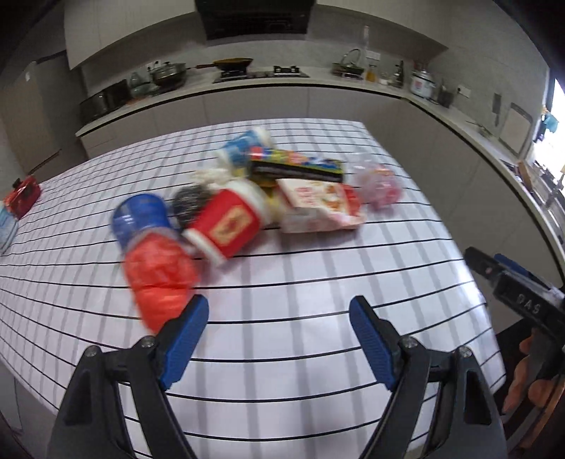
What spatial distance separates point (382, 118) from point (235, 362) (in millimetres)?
1986

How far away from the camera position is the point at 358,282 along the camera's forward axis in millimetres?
222

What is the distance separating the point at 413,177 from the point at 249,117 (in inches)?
56.12

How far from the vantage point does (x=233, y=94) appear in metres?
1.269

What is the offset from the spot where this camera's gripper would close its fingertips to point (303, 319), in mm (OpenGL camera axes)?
(27, -42, -69)

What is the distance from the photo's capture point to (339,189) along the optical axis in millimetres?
264

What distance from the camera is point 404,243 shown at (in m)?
0.253

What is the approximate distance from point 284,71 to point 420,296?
72.87 inches

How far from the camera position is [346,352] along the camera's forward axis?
175 mm

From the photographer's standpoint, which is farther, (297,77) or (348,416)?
(297,77)

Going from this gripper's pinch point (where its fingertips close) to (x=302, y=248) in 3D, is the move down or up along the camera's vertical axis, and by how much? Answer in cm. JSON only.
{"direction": "up", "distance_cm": 2.6}

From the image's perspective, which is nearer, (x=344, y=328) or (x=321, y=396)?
(x=321, y=396)

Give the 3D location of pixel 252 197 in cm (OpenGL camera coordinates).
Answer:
(-2.4, 4.4, -21.8)

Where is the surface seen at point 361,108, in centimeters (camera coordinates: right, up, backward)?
(69.7, 107.2, -140.4)

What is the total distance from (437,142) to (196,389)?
5.811 ft

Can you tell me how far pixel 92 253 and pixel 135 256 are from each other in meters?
0.168

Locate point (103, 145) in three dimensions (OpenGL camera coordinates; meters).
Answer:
(-1.572, 0.872, -1.353)

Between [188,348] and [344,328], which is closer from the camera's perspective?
[188,348]

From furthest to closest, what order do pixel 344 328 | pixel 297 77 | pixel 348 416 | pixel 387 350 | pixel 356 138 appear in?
1. pixel 297 77
2. pixel 356 138
3. pixel 344 328
4. pixel 348 416
5. pixel 387 350

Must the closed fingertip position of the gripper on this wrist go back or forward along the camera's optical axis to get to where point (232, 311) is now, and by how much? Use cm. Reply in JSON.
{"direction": "forward", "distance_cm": 7.6}

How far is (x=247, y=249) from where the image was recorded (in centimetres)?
25.3

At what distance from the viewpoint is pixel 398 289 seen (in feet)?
0.700

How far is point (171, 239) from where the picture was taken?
0.652 feet

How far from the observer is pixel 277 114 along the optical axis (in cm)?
143.3

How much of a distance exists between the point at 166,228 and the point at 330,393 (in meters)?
0.227

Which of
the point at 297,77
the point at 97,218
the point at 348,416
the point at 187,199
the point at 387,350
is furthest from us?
the point at 297,77

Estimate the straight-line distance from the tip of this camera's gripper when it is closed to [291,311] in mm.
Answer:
84
